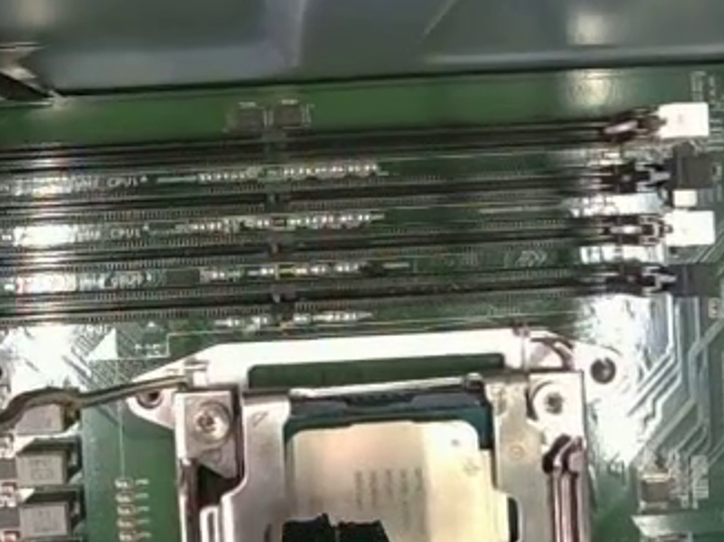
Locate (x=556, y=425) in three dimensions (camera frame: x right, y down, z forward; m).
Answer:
(0.039, 0.031, 0.186)

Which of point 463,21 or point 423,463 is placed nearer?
point 463,21

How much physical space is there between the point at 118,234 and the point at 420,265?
0.06 meters

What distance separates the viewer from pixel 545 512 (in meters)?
0.19

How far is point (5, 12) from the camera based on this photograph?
5.12 inches

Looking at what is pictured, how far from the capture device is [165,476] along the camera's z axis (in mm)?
183

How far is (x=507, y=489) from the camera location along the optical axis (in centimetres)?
18.4

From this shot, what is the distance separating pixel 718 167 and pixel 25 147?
14.6 cm

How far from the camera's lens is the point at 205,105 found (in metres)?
0.18

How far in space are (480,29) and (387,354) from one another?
2.70 inches

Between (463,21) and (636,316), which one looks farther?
(636,316)

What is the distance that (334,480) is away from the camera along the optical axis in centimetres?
17.9

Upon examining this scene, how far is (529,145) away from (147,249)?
8.2cm

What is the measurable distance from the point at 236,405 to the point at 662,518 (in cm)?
9.4

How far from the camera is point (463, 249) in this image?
0.608 ft

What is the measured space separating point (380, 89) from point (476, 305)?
0.161 ft

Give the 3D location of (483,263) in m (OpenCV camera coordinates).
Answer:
(0.025, -0.002, 0.186)

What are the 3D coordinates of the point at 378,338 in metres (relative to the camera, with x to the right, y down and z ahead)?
(0.003, 0.014, 0.185)

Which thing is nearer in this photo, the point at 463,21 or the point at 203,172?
the point at 463,21

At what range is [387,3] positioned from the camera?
0.13 meters

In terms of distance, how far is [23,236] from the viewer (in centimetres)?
17.5
